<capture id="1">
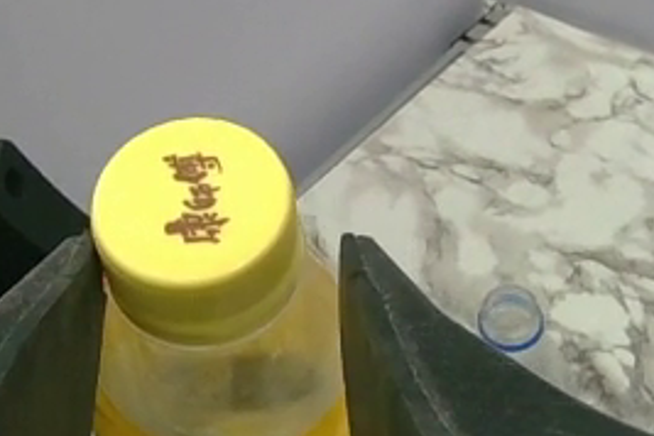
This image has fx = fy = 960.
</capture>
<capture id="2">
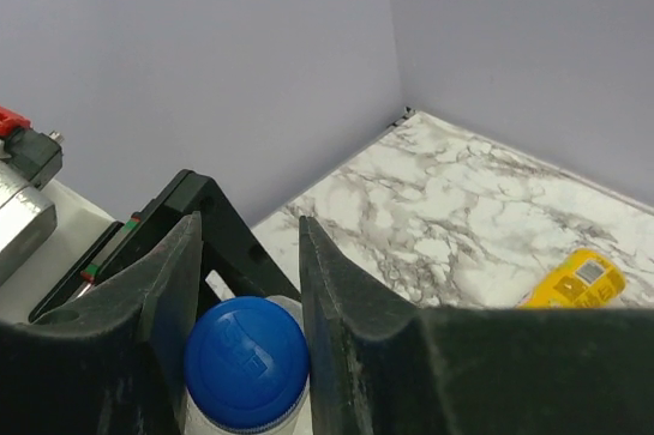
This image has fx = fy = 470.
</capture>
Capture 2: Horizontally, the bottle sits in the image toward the right.
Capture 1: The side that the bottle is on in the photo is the left.
